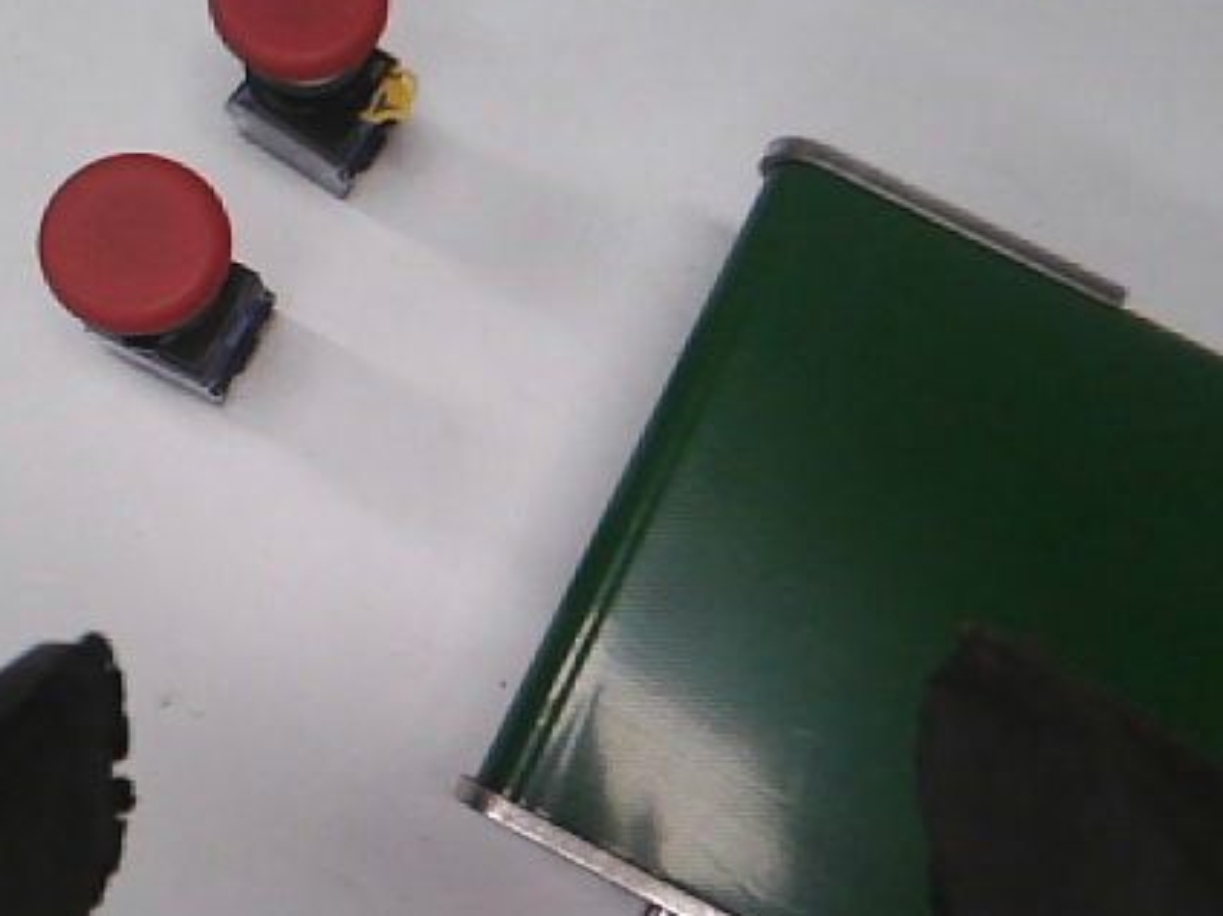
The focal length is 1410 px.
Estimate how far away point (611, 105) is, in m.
0.38
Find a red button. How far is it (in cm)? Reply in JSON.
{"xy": [134, 226], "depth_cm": 29.0}
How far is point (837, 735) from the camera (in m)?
0.28
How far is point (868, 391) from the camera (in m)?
0.30
